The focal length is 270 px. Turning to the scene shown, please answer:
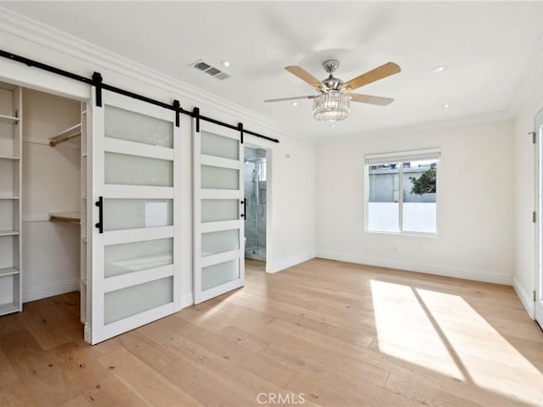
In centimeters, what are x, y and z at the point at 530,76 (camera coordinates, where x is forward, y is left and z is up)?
(279, -268, 131)

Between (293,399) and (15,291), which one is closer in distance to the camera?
(293,399)

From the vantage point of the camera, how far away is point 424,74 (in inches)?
113

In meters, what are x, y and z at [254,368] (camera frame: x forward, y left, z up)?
(2.10, 0.13, -1.27)

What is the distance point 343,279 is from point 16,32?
4614 mm

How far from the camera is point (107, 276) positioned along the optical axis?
8.48 ft

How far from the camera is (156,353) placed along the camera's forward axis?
7.60ft

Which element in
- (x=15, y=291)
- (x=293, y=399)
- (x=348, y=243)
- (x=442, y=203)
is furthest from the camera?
(x=348, y=243)

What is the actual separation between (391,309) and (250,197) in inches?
144

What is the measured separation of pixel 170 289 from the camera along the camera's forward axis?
3.13 m

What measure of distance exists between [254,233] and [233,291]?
7.39 feet

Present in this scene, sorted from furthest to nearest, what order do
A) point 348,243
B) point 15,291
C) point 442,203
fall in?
1. point 348,243
2. point 442,203
3. point 15,291

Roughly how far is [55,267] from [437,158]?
20.0 feet

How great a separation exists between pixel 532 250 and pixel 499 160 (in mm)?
1698

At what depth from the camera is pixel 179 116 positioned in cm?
316

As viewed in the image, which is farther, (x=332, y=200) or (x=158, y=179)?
(x=332, y=200)

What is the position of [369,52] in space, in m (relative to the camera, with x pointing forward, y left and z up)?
(2.42, -0.88, 1.35)

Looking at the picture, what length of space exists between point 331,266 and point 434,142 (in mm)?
2865

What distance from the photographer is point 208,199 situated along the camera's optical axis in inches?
141

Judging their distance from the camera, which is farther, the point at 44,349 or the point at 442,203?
the point at 442,203

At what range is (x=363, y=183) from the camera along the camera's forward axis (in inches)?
213

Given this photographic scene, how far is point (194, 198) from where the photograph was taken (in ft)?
11.0

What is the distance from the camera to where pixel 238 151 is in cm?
400
